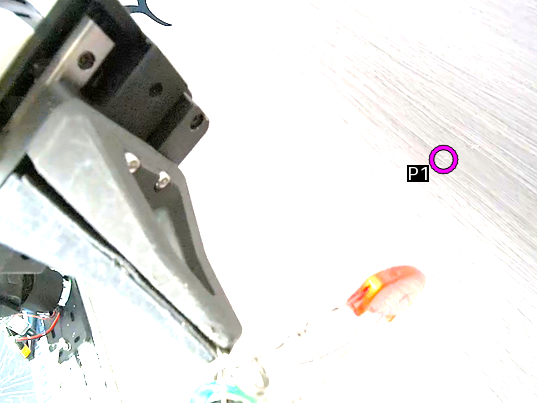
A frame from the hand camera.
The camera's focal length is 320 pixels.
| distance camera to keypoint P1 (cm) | 37 |
